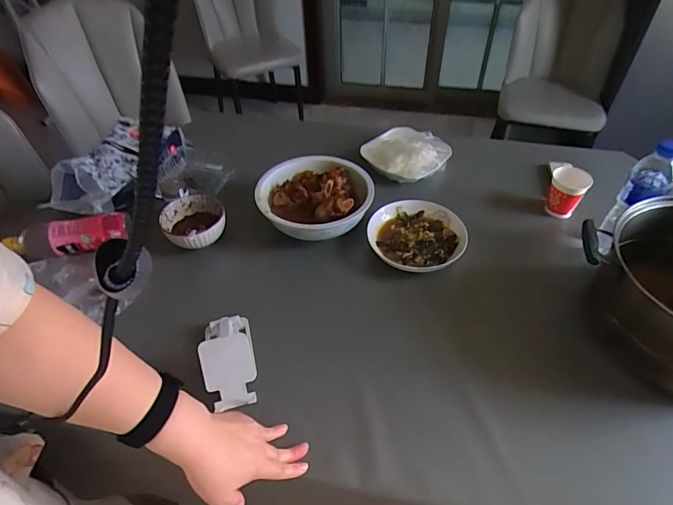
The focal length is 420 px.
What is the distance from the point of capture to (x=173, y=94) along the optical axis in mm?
1961

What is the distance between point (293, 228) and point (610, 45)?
1.941m

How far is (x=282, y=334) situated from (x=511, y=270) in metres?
0.418

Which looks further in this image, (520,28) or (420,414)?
(520,28)

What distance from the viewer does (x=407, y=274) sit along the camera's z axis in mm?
744

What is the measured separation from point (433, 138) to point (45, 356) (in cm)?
88.4

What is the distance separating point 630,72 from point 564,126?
35.9 cm

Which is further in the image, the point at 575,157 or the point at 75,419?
the point at 575,157

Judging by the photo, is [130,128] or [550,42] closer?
[130,128]

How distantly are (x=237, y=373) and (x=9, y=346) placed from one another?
0.306m

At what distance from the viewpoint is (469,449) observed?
0.621 meters

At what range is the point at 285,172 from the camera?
88.7cm

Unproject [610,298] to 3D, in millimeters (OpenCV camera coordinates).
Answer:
(414, 69, 618)

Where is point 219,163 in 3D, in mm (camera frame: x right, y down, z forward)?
(-261, -200, 962)

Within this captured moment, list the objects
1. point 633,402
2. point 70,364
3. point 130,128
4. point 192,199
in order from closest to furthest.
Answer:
point 70,364, point 633,402, point 192,199, point 130,128

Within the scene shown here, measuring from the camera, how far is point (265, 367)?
0.750 m

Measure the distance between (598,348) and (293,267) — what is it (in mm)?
520

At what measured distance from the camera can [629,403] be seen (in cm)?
58.6

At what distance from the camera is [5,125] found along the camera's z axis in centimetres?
125.9

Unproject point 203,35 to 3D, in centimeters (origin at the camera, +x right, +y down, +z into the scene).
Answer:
(-72.0, -118.5, 234.2)

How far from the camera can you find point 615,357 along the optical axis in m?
0.615

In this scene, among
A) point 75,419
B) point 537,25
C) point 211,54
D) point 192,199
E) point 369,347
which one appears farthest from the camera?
point 211,54

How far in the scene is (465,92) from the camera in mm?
2501
